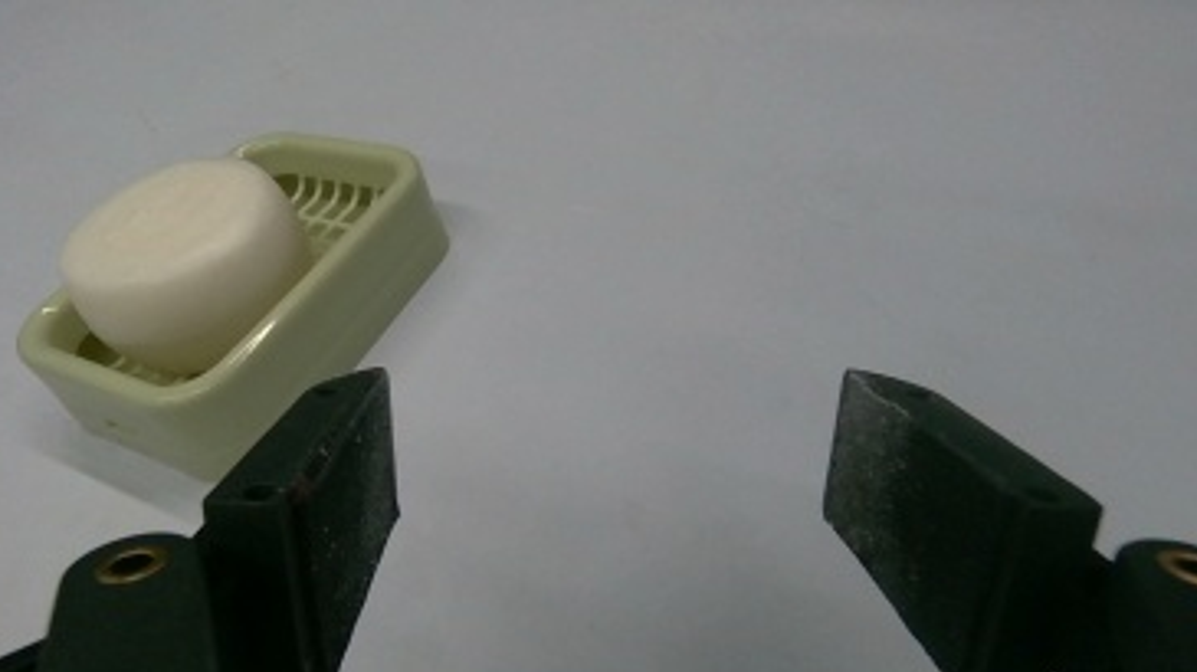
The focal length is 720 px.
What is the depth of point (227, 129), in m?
0.343
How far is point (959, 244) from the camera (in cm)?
22.1
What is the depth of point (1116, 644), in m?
0.061
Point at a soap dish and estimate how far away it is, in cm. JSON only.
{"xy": [195, 417], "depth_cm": 18.5}
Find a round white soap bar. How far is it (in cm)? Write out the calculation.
Pixel: (185, 254)
Edge pixels: (99, 336), (272, 180)
Size in pixels = √((272 - 99)² + (336 - 180)²) = 233 px
True size ≈ 6.4 cm
Depth = focal length × true size / size in pixels = 720 × 6.4 / 233 = 19.8 cm
